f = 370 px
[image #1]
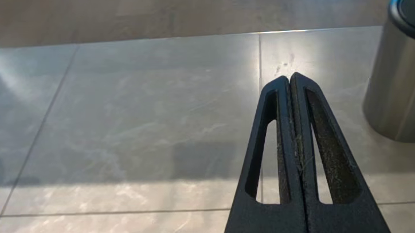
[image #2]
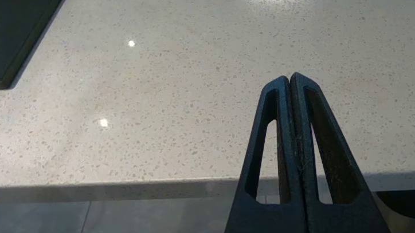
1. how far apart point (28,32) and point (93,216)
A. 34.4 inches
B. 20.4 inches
A
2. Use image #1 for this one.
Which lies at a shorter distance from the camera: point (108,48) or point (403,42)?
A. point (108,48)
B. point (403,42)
B
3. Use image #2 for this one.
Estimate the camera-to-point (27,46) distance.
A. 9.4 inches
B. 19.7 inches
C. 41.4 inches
B
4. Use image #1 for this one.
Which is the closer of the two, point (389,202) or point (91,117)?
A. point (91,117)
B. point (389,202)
B
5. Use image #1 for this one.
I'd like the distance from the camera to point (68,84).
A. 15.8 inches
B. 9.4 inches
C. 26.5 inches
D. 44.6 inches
D
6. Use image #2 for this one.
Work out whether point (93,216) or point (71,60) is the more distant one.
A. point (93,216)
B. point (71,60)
A
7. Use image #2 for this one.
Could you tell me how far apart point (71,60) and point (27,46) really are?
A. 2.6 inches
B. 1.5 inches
A
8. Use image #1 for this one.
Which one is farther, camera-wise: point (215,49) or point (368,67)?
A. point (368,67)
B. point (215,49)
B
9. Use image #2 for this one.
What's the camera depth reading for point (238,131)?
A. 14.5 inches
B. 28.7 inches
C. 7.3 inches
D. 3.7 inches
A
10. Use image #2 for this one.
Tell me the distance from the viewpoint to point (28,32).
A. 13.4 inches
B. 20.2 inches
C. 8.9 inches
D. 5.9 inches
B
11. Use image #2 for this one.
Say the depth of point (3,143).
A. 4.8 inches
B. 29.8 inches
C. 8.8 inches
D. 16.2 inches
D
